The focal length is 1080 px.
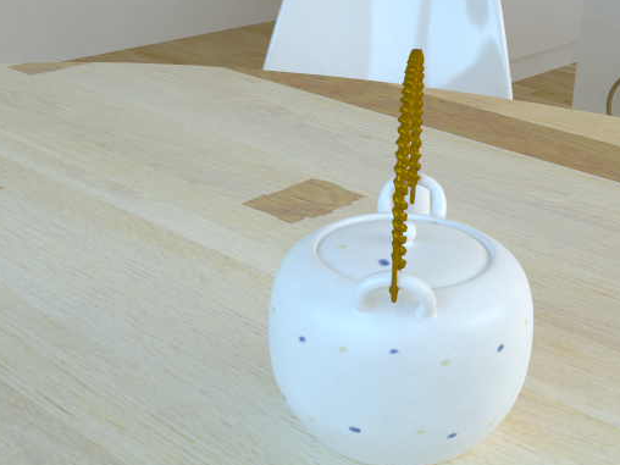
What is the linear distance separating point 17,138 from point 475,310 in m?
0.66

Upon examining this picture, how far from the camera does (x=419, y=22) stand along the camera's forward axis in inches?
67.3

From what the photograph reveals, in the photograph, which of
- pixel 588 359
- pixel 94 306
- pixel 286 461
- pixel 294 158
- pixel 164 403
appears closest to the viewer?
pixel 286 461

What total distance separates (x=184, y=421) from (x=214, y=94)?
2.16 feet

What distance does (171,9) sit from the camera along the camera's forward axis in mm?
4453

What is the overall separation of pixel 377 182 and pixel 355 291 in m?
0.46

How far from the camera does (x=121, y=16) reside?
14.1 feet

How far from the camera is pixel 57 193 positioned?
3.09ft

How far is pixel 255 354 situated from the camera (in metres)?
0.69

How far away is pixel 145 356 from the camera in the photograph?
69 cm

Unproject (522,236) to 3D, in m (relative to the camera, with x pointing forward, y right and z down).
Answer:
(0.87, 0.17, 0.00)

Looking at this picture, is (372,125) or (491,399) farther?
(372,125)

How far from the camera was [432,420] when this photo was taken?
1.78 feet

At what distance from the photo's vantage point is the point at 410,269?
0.55 m

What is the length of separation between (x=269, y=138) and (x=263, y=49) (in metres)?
3.37

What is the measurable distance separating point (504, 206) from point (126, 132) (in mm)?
399

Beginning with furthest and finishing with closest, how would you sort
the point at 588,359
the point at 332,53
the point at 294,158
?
the point at 332,53, the point at 294,158, the point at 588,359

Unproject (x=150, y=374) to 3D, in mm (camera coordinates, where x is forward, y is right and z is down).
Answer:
(671, -97, 86)

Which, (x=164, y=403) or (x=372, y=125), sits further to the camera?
(x=372, y=125)

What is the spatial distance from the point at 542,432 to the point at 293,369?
0.51 ft

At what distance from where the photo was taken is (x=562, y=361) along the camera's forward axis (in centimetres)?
69

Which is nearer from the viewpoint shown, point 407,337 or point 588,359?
point 407,337

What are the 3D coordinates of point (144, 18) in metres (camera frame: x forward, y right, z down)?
(4.37, -0.66, -0.86)
